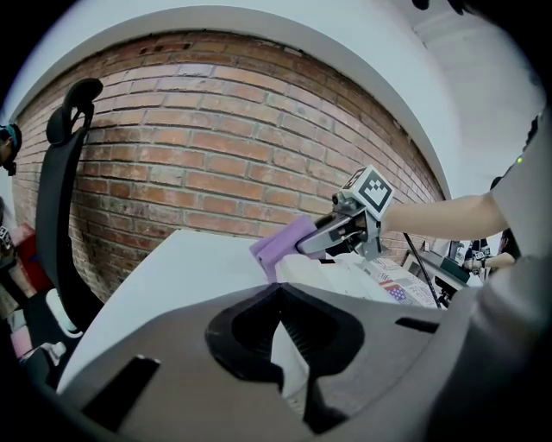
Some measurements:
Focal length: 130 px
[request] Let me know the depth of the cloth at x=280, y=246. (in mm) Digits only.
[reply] 218
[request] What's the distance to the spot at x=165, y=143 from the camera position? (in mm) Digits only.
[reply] 278
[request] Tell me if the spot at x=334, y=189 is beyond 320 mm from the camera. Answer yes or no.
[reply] yes
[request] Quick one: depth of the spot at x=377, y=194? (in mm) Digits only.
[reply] 173
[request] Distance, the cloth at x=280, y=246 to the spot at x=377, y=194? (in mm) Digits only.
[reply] 178
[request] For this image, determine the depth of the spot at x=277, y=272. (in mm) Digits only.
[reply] 201
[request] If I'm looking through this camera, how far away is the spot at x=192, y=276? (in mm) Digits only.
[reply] 211
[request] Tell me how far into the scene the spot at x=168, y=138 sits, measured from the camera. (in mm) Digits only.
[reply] 277
